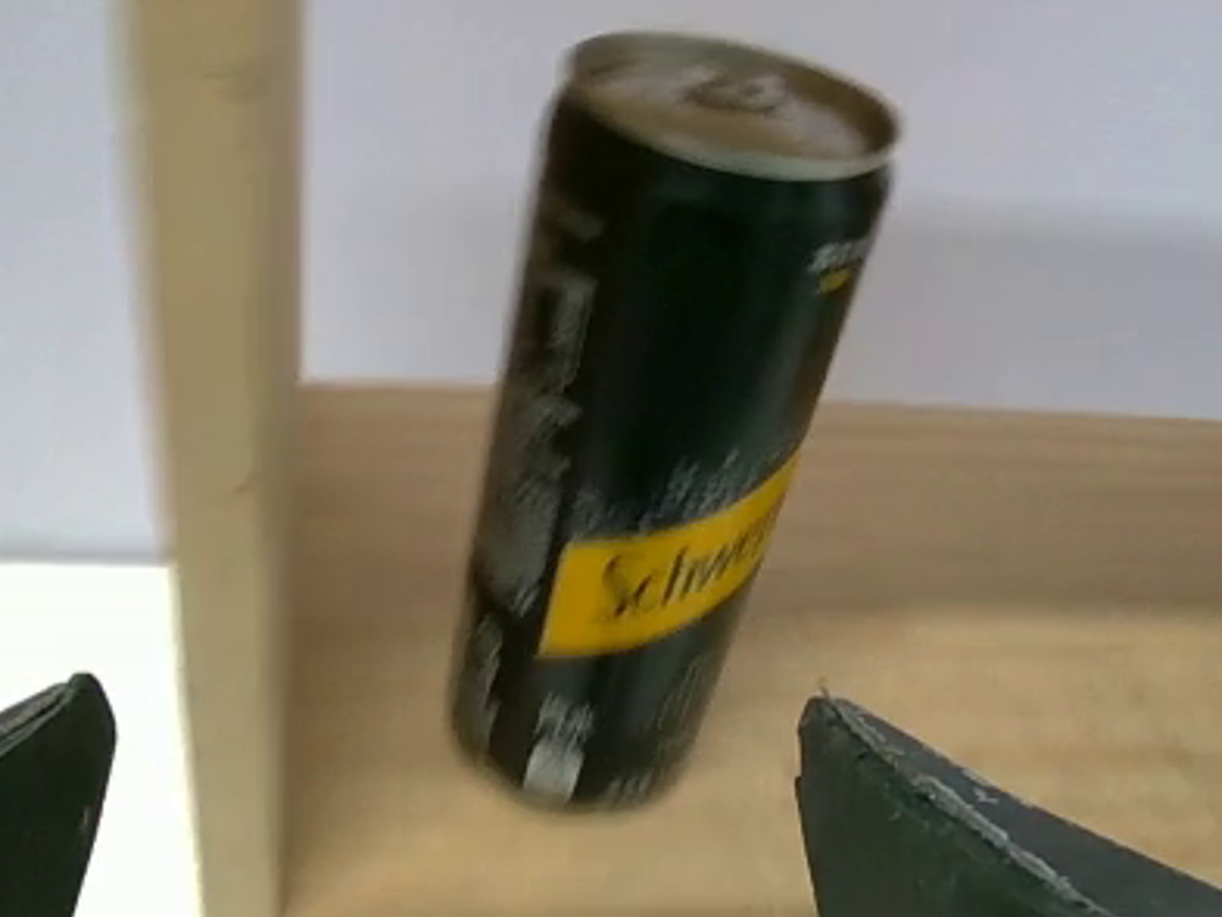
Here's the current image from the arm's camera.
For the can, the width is 52 mm.
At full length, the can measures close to 147 mm.
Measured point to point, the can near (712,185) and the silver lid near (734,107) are 19 mm apart.
